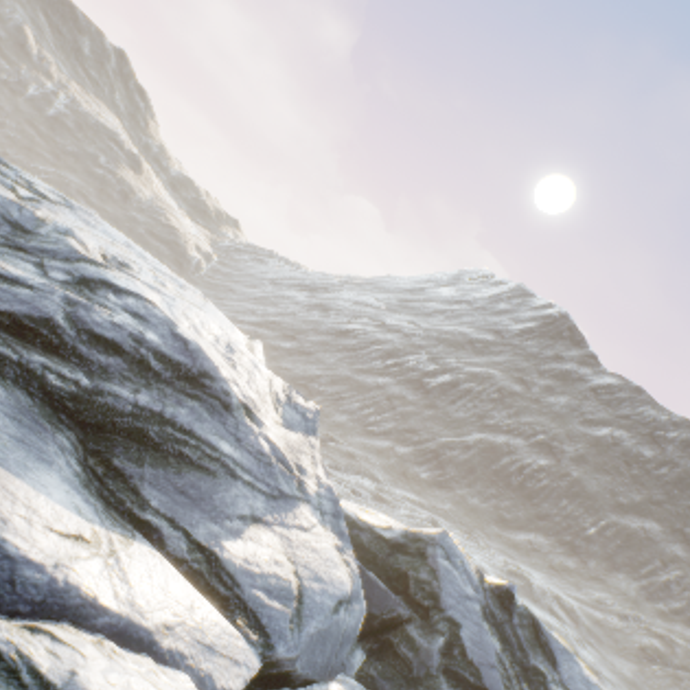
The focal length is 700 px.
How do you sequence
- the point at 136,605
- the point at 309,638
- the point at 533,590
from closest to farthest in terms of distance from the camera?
the point at 136,605 < the point at 309,638 < the point at 533,590

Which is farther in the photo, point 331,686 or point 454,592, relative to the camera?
point 454,592

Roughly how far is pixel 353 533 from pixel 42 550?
16010mm

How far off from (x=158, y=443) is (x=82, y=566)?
195 inches

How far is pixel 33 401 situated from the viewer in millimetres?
12988

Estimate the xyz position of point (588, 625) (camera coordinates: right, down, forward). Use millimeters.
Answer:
(21751, 25757, 66682)

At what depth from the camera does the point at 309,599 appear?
14.9 metres

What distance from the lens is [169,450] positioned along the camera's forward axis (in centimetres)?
1511

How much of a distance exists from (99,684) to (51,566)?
2.18m

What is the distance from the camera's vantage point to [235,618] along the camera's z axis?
12939 mm

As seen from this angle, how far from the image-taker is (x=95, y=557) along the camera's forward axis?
1064cm

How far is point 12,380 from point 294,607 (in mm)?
7248

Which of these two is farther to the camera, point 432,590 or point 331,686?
point 432,590

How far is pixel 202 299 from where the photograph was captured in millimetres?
21474

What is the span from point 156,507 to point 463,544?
184ft

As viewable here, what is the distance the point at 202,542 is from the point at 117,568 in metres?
2.83

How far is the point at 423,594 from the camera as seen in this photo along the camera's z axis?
71.1 ft

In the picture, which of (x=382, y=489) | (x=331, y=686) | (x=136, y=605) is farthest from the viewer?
(x=382, y=489)

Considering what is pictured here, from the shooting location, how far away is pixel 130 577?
11012mm

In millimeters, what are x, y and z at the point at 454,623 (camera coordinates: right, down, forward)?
(3060, 8143, 20825)

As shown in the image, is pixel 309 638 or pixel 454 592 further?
pixel 454 592

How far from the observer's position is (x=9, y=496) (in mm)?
9963

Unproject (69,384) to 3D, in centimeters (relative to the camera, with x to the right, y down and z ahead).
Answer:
(-563, 82, 1364)
